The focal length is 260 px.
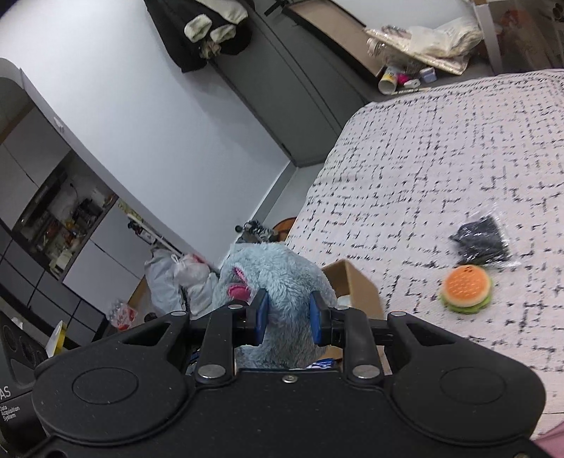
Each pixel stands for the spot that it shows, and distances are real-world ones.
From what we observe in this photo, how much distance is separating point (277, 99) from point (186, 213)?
2.736 feet

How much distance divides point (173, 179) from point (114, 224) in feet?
3.97

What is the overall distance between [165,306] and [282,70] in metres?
1.46

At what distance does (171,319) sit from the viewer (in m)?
0.08

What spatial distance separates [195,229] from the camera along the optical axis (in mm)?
1321

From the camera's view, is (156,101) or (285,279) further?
(156,101)

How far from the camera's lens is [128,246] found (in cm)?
204.6

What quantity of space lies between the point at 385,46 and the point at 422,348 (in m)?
0.96

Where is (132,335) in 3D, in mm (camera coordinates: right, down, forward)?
(-51, 33, 68)

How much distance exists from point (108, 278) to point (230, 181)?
1.51 metres

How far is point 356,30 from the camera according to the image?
79.4 centimetres

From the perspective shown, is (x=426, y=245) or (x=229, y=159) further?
(x=229, y=159)

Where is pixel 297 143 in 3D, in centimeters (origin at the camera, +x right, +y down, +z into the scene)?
(4.9, -57.4, 164.1)

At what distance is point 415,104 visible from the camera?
543 mm

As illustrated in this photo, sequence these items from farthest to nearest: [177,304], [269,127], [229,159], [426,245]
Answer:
[269,127] > [229,159] > [177,304] > [426,245]

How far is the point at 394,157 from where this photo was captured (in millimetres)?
479

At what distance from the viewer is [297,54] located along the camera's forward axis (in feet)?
3.60

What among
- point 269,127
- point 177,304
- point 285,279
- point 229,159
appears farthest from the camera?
point 269,127

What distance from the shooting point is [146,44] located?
1.01 metres

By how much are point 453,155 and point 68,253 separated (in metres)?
2.57

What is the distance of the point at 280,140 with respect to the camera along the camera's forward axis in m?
1.69

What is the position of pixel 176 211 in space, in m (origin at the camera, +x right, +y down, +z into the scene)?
(-0.578, -0.107, 1.248)

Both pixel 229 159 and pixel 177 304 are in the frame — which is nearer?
pixel 177 304
